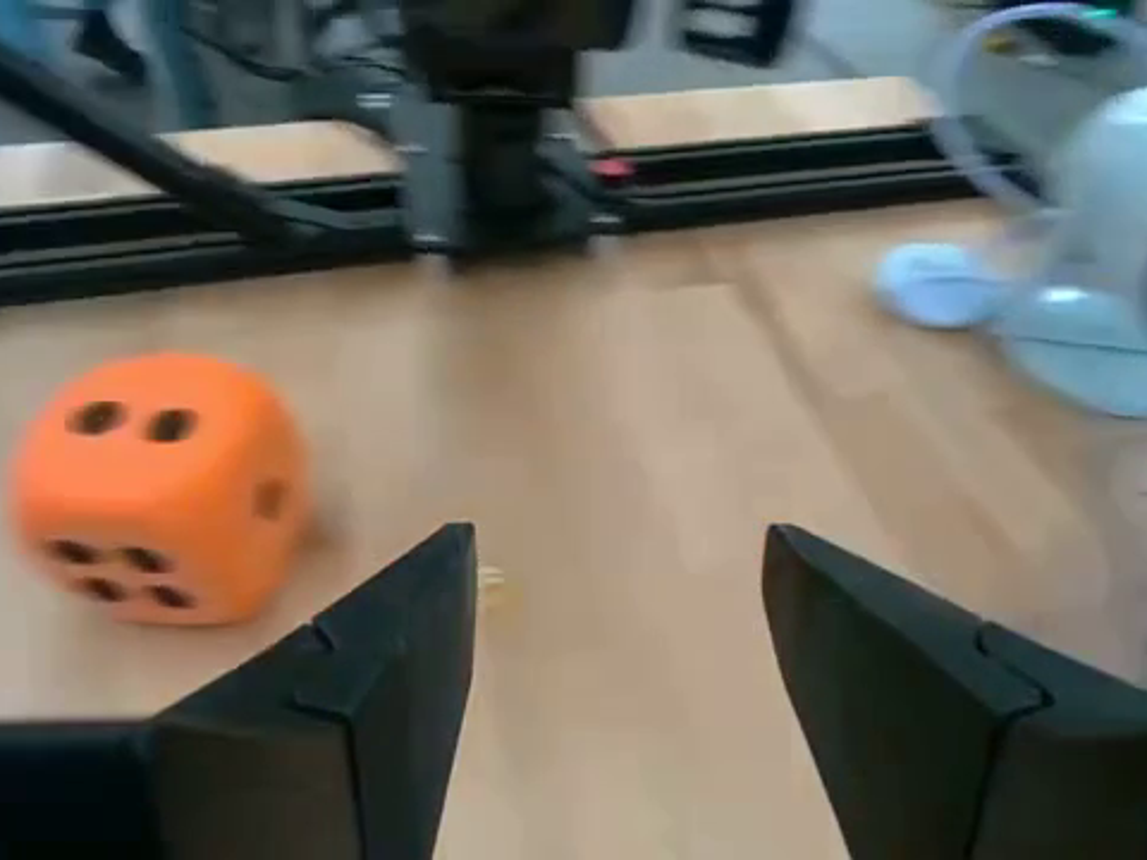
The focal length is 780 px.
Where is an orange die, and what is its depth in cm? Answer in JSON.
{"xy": [161, 462], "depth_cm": 26.5}
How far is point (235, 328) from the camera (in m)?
0.43
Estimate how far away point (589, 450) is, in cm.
38.2
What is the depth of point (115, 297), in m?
0.45
